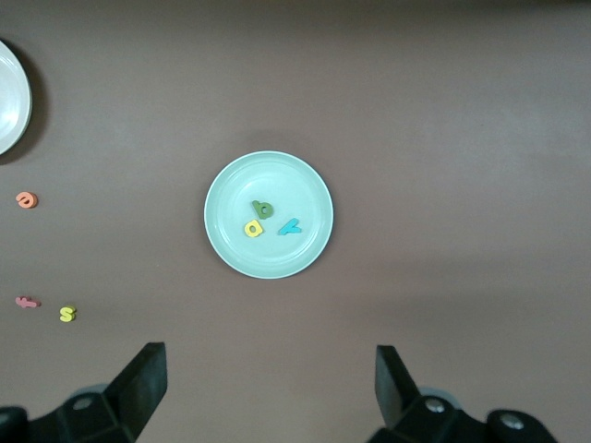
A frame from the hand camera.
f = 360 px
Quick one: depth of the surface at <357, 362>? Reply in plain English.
Its depth is about 60.6 cm.
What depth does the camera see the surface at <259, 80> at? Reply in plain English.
About 55.6 cm from the camera.
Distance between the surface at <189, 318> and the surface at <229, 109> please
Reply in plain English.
It comes to 34.8 cm.
